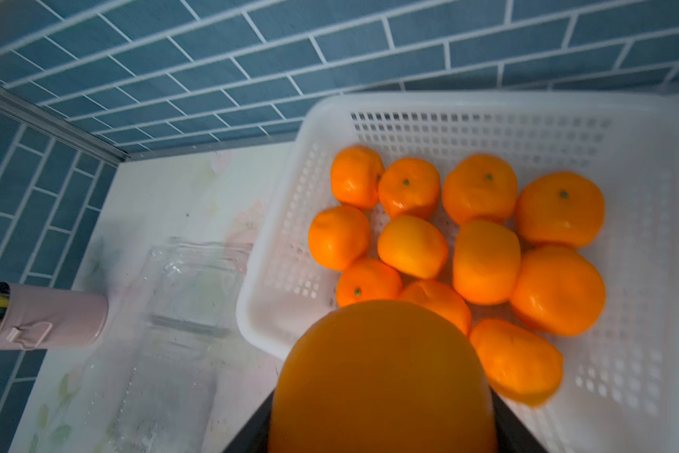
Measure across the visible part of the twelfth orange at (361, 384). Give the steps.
Real size ≈ 6.2 cm
Endpoints: (277, 384), (488, 384)
Size in the image = 488 - 277 = 211 px
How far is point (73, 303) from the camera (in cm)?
44.7
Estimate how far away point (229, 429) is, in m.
0.353
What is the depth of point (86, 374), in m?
0.467
